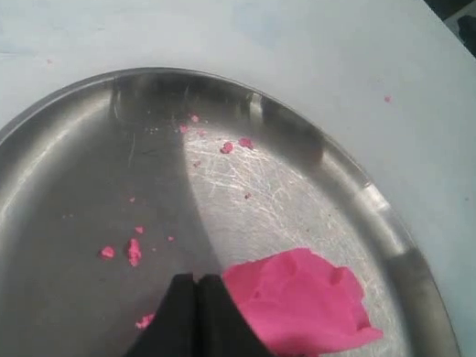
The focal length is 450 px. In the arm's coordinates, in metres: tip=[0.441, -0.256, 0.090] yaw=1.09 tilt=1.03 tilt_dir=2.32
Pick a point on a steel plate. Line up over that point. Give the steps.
Steel plate: at (21, 318)
Going straight down, the gripper lands at: (117, 354)
Offset right in the picture ≈ -0.036 m
Offset up in the picture ≈ 0.008 m
Picture right, in the arm's axes = (cos(yaw), sin(yaw)) = (cos(1.09), sin(1.09)) = (0.462, 0.887)
Picture up, in the arm's axes = (-sin(yaw), cos(yaw)) = (-0.887, 0.462)
Move = offset right × picture right + offset up × picture up = -0.036 × (0.462, 0.887) + 0.008 × (-0.887, 0.462) = (-0.024, -0.028) m
Goal = tip + move = (0.441, -0.256) + (-0.024, -0.028) = (0.417, -0.284) m
Length of the move = √((-0.024)² + (-0.028)²) = 0.037 m
Lined up already (within 0.02 m)? 0.037 ≥ 0.02, so no
